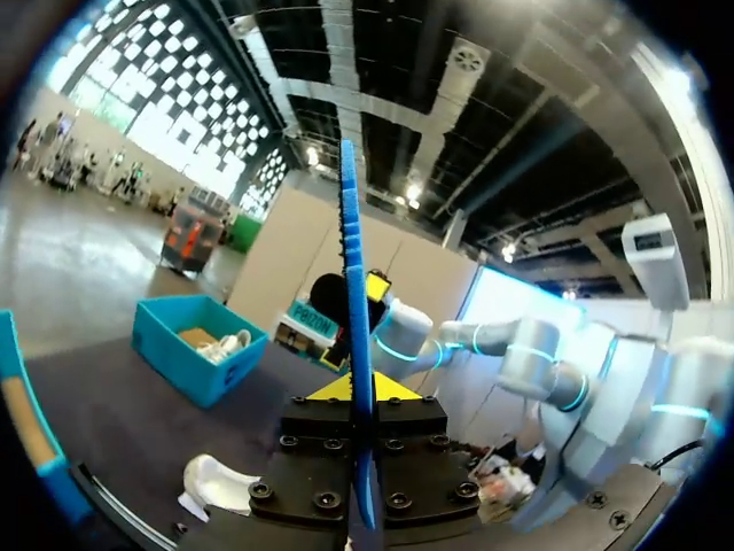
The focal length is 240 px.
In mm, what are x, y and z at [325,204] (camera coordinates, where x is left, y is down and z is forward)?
(443, -852, 2594)

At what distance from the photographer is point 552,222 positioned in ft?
16.728

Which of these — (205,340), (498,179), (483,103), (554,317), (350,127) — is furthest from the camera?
(350,127)

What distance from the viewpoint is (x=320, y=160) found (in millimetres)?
7339

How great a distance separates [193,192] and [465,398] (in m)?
4.854

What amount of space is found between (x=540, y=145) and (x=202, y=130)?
855.4 cm

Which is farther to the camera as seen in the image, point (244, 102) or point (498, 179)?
point (244, 102)

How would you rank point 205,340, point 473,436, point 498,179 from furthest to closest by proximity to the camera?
point 498,179 > point 473,436 > point 205,340

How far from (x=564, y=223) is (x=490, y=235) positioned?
273.6 centimetres

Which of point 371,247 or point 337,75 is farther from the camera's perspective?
point 337,75

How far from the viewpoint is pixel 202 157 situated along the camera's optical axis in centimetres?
532.1

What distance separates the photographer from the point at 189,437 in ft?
1.033

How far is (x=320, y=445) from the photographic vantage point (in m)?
0.066

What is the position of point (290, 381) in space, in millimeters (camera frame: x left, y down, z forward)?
(273, 370, 813)

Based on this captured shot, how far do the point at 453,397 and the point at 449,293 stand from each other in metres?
1.112

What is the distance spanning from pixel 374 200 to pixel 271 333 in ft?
21.829

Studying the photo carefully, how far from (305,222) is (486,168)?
4.898 m

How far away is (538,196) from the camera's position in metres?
4.643

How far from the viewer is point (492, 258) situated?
7400mm

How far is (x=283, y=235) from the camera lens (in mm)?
2616

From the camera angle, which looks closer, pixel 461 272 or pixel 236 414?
pixel 236 414

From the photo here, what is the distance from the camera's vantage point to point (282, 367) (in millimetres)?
892

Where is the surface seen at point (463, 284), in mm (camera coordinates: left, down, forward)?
(-964, 28, 2228)
